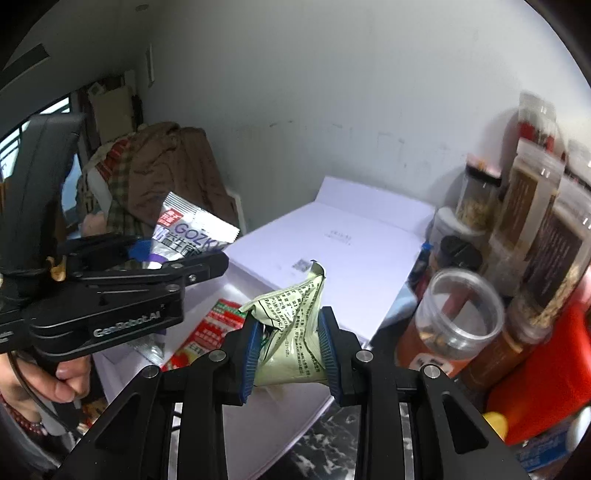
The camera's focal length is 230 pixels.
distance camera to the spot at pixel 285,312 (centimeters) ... 11
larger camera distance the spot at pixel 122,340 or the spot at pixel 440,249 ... spot at pixel 440,249
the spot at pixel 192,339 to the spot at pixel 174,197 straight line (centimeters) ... 17
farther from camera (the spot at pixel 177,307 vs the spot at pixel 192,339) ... spot at pixel 192,339
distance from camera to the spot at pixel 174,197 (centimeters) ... 16
